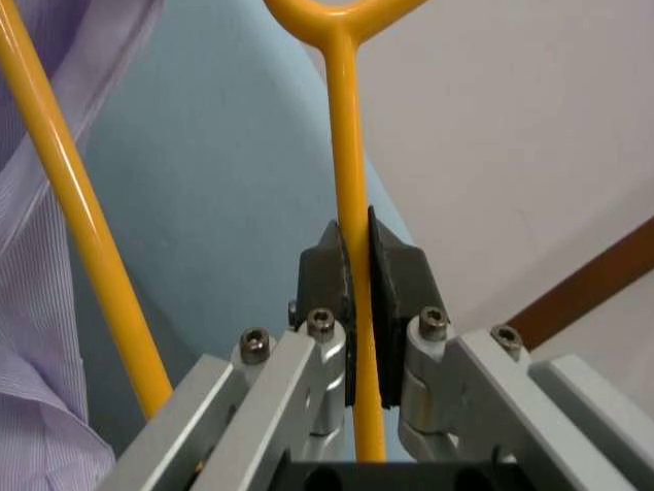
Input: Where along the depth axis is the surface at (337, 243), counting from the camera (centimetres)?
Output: 12.0 centimetres
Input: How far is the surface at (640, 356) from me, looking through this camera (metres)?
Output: 0.639 metres
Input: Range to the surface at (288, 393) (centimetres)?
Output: 6.7 centimetres
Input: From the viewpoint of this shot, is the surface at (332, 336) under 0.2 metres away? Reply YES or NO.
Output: YES
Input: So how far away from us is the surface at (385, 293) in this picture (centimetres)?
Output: 10.1 centimetres
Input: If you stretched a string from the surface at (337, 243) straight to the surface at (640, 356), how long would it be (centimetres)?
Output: 80.5 centimetres
